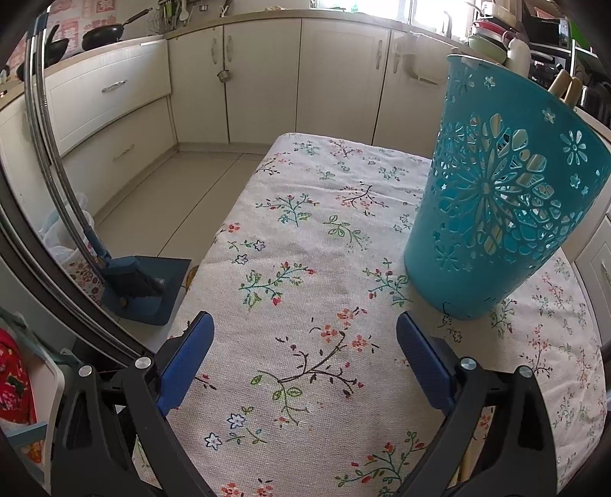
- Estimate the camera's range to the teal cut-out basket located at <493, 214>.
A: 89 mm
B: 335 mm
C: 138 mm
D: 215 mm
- A: 89 mm
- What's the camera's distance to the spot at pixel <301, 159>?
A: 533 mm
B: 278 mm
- B: 278 mm
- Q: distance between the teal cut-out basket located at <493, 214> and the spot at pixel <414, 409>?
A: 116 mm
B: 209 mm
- A: 116 mm
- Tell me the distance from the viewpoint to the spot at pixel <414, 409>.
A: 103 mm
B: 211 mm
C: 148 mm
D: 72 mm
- A: 103 mm
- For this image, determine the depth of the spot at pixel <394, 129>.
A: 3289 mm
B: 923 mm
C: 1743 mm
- B: 923 mm
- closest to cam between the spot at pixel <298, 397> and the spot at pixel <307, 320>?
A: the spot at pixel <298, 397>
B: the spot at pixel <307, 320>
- A: the spot at pixel <298, 397>
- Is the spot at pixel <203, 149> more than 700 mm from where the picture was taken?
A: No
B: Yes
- B: Yes
